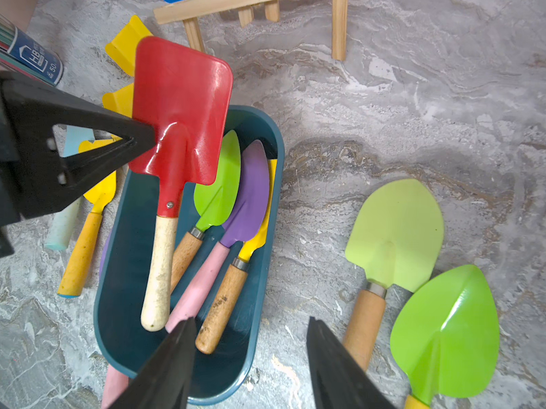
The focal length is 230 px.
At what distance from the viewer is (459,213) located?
23.2 centimetres

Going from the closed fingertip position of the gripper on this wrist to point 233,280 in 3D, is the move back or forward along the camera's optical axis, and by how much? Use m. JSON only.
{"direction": "forward", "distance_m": 0.134}

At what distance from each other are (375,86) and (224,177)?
19.7 centimetres

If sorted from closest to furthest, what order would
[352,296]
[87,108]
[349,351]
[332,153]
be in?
[87,108]
[349,351]
[352,296]
[332,153]

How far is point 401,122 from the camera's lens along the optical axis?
0.256 metres

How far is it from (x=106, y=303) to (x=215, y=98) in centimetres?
21.2

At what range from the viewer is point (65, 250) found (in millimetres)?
309

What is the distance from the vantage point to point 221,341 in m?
0.241

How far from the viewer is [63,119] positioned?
0.113m

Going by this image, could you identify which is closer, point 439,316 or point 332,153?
point 439,316

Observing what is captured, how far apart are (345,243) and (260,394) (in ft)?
0.543

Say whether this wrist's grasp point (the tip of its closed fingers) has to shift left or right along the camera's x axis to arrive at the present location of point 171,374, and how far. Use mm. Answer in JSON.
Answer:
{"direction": "left", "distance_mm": 22}

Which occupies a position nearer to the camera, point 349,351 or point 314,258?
point 349,351

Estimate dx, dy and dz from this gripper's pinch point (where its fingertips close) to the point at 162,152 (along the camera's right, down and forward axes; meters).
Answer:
(-0.078, -0.087, 0.077)

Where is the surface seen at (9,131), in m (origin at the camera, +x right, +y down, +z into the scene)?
(-0.110, -0.029, 0.085)

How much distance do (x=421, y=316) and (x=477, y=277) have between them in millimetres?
54

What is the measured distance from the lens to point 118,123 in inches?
5.52

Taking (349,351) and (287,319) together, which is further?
(287,319)

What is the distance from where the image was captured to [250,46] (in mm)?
310

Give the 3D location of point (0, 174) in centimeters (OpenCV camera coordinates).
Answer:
(-11.7, -1.2, 8.7)

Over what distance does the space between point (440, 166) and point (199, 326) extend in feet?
0.977

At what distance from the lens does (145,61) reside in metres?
0.149

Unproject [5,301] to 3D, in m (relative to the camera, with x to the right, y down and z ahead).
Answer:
(-0.408, 0.138, 0.313)

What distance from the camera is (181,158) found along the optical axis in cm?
17.5

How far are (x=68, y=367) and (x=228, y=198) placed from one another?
0.973ft

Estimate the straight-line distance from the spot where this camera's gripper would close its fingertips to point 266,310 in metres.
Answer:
0.159

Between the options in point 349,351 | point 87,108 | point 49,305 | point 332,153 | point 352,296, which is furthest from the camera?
point 49,305
